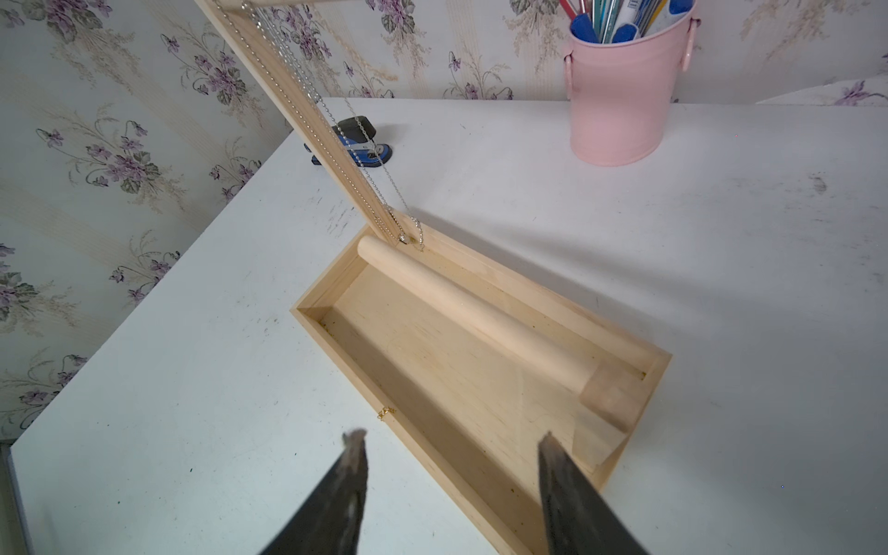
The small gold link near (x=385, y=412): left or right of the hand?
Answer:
left
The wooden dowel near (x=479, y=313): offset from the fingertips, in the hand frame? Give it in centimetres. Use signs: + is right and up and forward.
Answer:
[1.3, 1.7, 4.6]
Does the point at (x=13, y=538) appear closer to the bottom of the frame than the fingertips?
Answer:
yes
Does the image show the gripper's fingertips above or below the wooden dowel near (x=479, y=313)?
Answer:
below
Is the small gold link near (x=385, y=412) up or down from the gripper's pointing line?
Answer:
down
